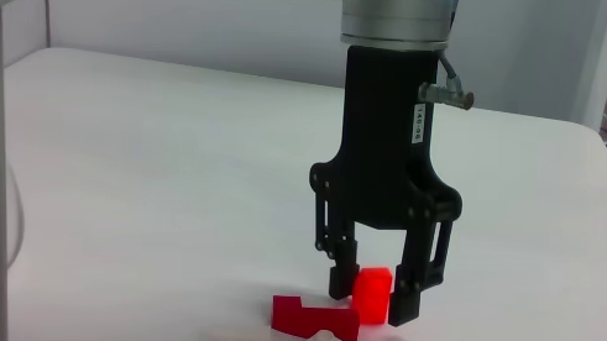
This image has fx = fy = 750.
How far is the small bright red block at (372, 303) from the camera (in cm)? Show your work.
Real size: about 3.4 cm
Edge pixels: (372, 267), (372, 325)
Size in the image = 325 - 267 = 58 px
Depth = focal length * real size / size in the image = 750 * 3.4 / 58 = 44.0 cm
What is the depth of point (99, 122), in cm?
65.5
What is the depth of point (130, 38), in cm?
82.9
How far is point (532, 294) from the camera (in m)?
0.470
